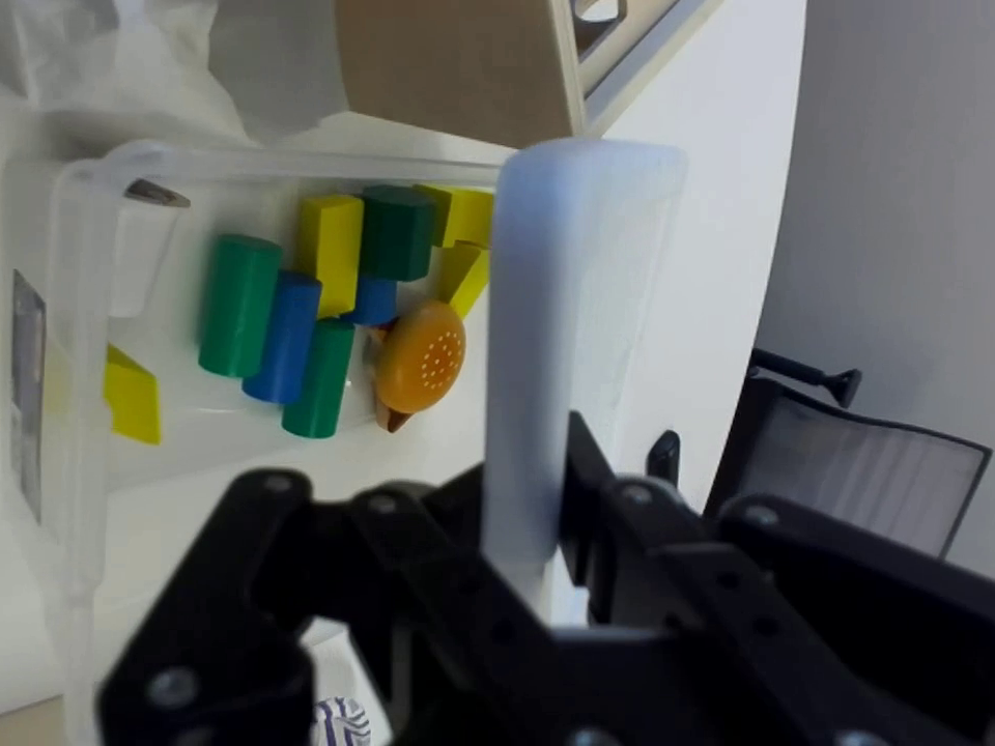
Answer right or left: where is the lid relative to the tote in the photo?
right

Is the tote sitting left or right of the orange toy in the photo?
left

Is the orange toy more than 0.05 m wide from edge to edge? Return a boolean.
true

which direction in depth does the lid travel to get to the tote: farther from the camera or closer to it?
farther

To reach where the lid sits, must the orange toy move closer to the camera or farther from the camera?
closer

